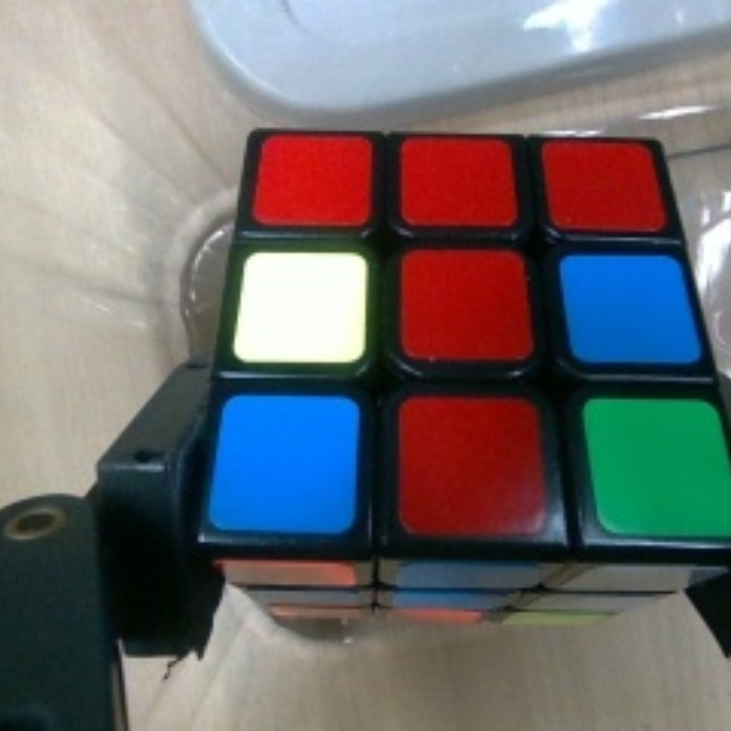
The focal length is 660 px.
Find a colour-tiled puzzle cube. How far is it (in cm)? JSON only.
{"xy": [467, 339], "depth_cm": 8.1}
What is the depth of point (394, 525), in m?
0.07
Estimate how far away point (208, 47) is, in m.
0.18
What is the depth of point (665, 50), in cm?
18.2
